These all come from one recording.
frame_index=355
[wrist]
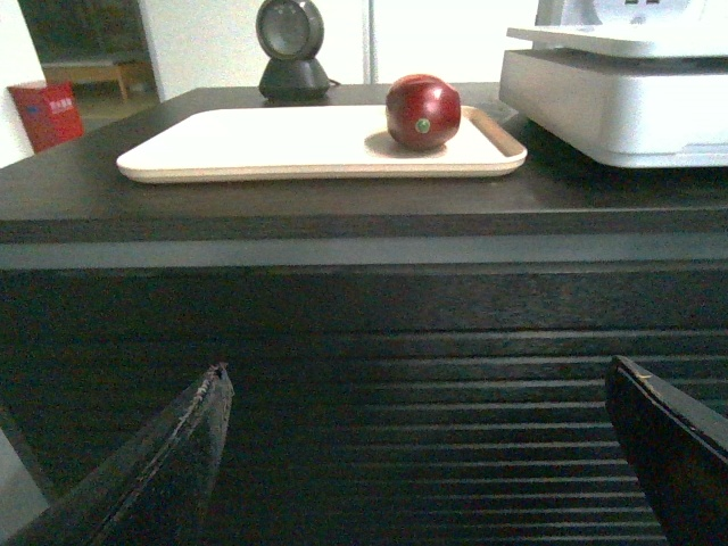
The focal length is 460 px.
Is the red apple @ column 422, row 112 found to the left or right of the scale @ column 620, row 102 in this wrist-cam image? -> left
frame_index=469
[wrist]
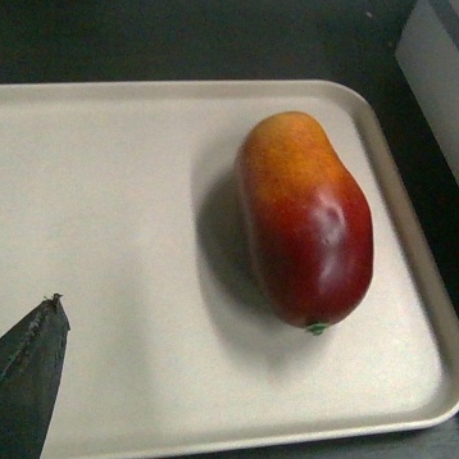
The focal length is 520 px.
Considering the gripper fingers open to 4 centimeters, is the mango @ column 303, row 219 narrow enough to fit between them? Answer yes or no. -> no
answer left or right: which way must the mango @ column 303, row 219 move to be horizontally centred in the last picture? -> left
